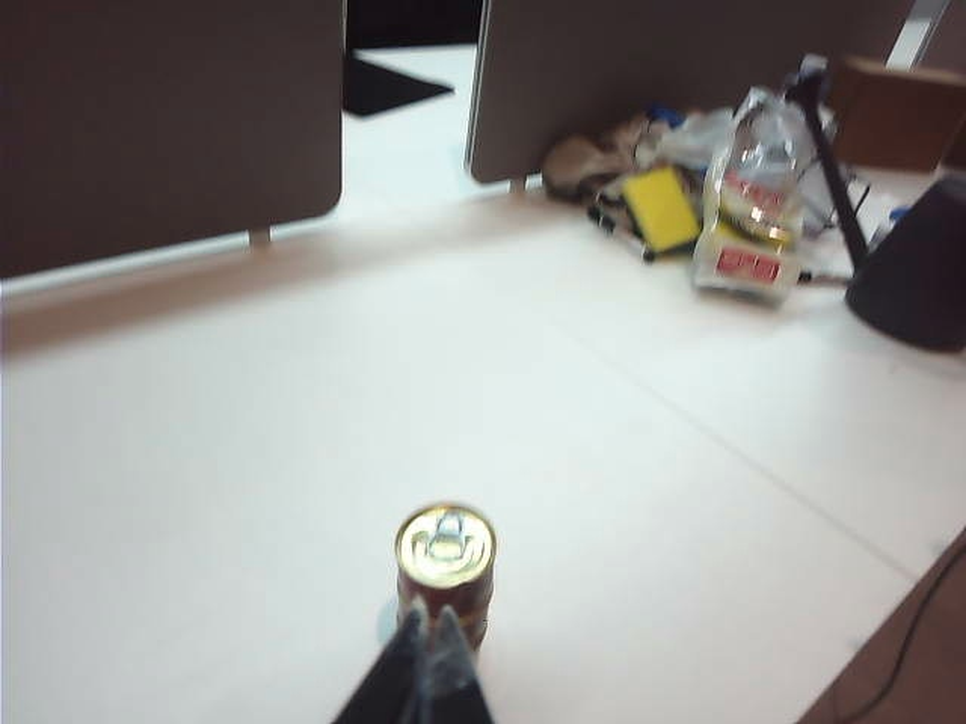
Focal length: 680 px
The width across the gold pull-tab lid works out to 0.05 m.
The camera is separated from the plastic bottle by 0.86 m.
